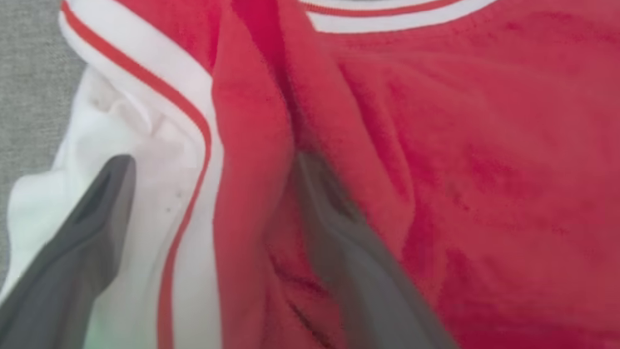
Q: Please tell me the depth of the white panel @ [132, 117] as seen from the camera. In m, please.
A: Close to 0.108 m.
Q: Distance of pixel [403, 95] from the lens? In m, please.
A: I'd say 0.126 m.
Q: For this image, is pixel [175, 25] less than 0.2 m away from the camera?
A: yes
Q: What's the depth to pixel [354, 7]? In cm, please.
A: Approximately 15.7 cm.
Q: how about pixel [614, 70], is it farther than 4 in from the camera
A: yes
